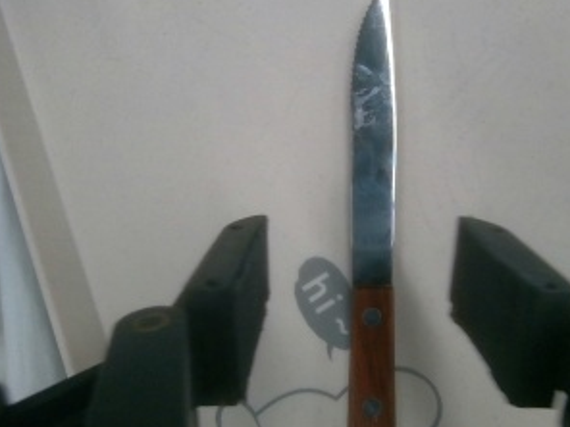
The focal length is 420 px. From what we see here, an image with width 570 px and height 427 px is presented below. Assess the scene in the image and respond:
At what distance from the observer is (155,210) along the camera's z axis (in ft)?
0.51

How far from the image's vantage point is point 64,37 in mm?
170

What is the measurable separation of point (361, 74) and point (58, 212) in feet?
0.39

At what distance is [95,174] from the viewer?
6.32 inches

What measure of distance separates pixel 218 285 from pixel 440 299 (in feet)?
0.29

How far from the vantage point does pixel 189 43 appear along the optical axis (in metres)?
0.16

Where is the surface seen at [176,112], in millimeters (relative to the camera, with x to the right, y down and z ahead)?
(-40, -37, 158)

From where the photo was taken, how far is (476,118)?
0.460 feet

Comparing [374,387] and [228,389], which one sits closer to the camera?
[228,389]

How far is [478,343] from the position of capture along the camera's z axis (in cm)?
8.3

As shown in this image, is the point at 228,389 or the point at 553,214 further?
the point at 553,214

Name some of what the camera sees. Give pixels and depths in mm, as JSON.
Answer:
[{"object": "knife", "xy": [372, 208], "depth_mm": 137}, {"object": "pale tray", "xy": [540, 102], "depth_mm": 138}]

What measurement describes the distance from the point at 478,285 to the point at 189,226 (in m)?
0.10

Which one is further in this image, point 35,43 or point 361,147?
point 35,43

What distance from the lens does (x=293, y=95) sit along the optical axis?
0.498 feet

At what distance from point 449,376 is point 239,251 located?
88 millimetres

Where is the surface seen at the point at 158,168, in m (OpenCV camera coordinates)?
(-0.045, -0.016, 0.157)

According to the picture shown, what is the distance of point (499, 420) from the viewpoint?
12.6cm
